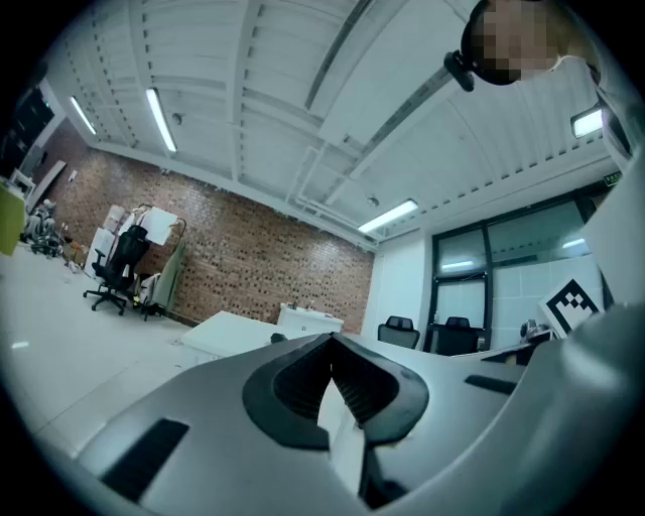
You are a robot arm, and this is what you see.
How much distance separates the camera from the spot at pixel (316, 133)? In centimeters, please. 157.6 centimeters
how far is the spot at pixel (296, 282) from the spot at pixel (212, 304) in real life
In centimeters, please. 144.6 centimeters
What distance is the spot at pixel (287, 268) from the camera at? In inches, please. 103.5 inches
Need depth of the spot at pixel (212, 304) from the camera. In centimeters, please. 198.9 centimeters
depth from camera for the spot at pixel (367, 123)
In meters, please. 1.112 meters
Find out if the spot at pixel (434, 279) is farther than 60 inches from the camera yes
